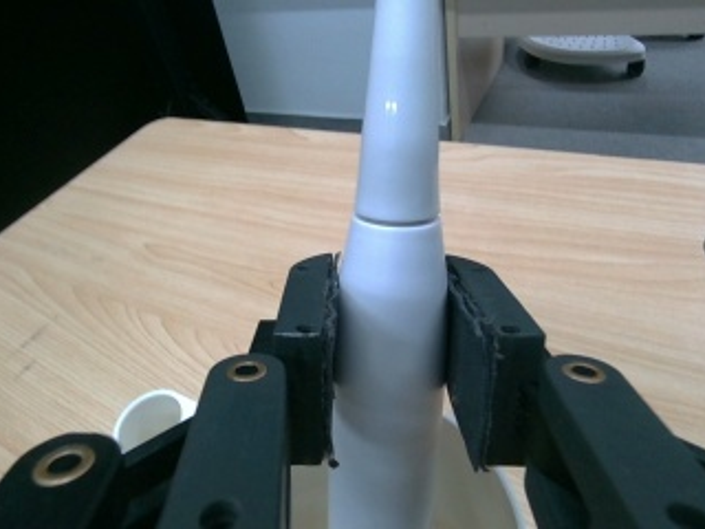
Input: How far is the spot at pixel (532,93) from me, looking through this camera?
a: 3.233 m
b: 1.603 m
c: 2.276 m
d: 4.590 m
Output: b
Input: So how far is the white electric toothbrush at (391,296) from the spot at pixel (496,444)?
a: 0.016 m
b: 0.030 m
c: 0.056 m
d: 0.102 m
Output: b
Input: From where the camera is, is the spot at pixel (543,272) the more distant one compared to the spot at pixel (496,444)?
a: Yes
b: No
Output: a
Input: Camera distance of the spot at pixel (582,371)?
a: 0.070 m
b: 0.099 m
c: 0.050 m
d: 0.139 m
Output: a
